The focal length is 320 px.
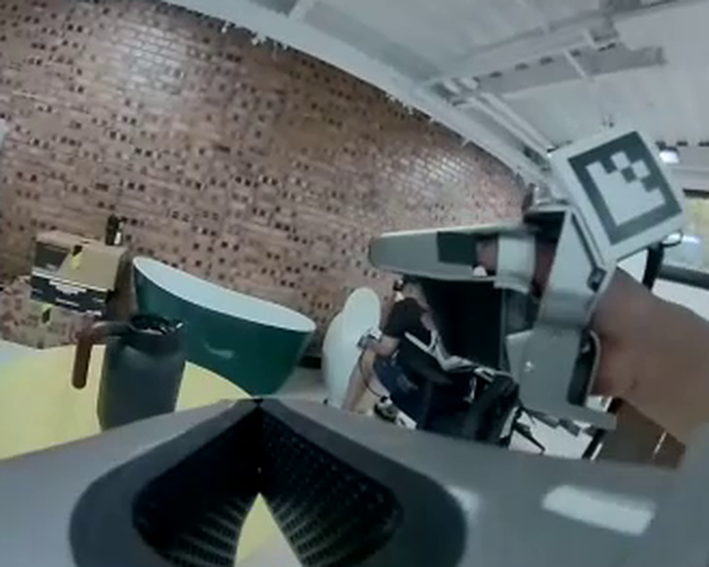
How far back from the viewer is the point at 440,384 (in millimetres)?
1525

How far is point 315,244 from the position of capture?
2.511m

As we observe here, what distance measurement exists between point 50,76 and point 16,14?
605mm

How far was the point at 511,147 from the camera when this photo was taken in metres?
3.387

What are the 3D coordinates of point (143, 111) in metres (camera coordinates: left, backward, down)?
(1.334, -1.641, -1.136)

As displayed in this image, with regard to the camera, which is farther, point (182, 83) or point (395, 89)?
point (395, 89)

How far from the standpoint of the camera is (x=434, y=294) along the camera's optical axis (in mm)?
222

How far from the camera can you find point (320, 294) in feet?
8.694

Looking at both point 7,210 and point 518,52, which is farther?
point 518,52

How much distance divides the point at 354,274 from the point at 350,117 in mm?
1282

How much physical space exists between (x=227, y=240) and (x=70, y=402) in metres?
1.860

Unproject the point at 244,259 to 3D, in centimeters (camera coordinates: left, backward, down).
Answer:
(79.1, -226.1, -16.7)

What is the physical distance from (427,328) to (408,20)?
2.227 m

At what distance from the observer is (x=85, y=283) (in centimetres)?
142.7

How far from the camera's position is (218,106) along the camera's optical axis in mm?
1886

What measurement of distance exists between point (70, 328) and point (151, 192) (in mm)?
1027

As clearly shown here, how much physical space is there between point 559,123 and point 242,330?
139.86 inches

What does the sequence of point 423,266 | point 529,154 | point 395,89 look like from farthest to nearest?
point 529,154
point 395,89
point 423,266

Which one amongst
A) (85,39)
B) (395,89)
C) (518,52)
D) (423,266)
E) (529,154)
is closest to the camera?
(423,266)

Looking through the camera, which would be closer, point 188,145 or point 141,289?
point 141,289

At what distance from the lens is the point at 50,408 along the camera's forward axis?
382 millimetres

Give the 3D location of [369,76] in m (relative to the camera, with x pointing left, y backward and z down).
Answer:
(-0.190, -2.364, -1.650)

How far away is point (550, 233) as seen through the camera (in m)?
0.167
